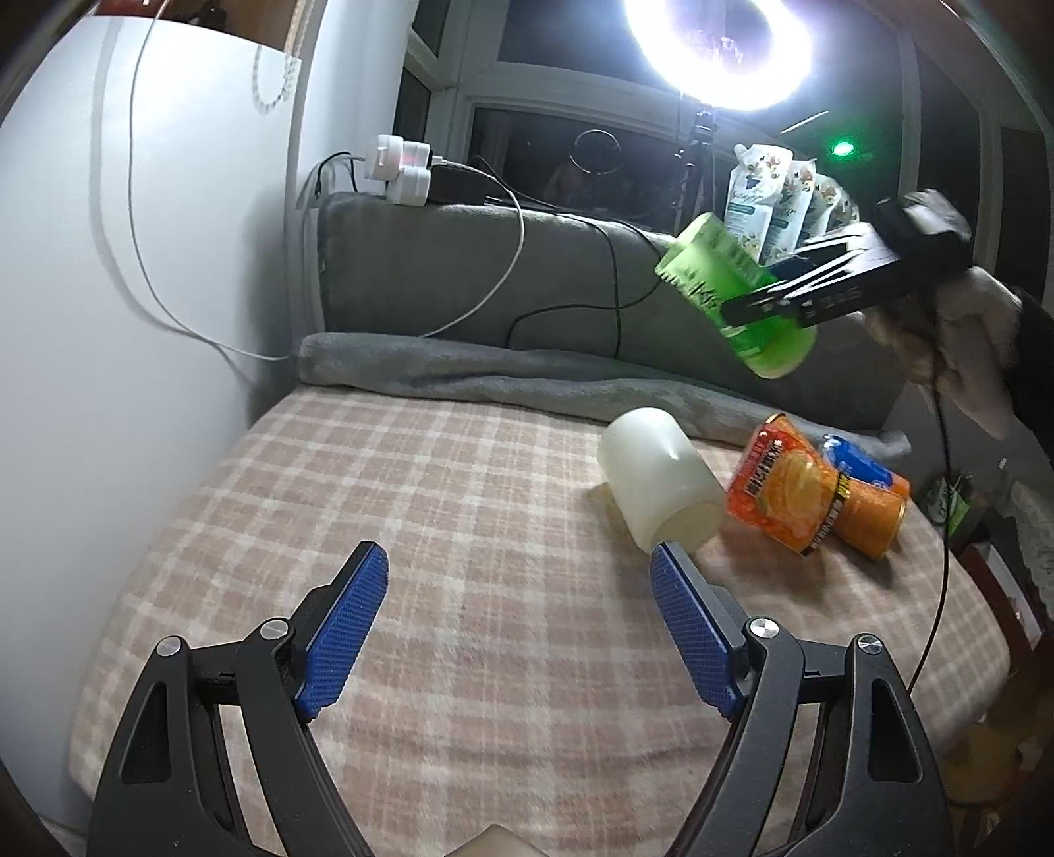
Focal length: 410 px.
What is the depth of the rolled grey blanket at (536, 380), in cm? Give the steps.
Actual size ≈ 6.3 cm
Edges: (533, 409), (541, 351)
Size in pixels = sqrt((541 - 533)^2 + (409 - 351)^2) = 59 px
Depth = focal length * actual size / size in pixels = 410 * 6.3 / 59 = 43.8 cm
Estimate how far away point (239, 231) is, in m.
0.30
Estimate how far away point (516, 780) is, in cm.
13.4
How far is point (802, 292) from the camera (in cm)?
16.9
